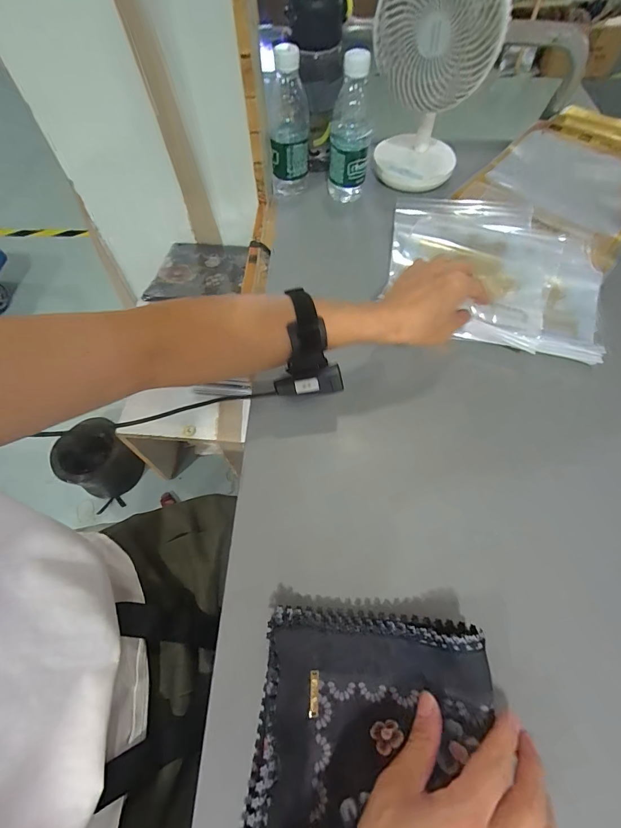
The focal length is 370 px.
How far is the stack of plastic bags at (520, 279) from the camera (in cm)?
50.2
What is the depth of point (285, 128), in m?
0.516
